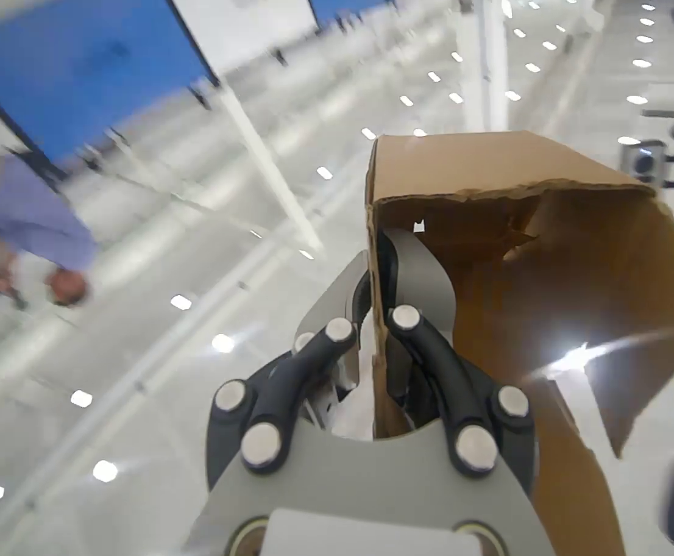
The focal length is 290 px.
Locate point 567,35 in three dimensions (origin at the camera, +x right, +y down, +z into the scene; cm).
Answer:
(497.6, -520.1, 508.6)

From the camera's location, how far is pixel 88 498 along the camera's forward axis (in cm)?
359.4

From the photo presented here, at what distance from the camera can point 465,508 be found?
5.1 cm

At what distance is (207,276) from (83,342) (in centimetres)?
202.6

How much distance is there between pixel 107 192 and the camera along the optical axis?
4403 mm

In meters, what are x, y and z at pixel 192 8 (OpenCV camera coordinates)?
(-1.269, -2.333, 2.320)

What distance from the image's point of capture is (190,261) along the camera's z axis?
4872 millimetres

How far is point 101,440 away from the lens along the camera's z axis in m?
3.94

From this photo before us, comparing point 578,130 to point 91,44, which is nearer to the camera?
point 91,44

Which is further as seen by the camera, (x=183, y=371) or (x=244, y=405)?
(x=183, y=371)

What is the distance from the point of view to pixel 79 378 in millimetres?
4321

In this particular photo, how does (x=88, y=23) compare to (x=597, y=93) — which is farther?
(x=597, y=93)

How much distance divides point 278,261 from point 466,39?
4.98 meters

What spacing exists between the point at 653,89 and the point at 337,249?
5827 millimetres

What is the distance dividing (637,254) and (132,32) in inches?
129.26

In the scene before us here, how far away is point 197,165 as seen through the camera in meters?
4.78

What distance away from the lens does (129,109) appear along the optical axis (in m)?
2.33
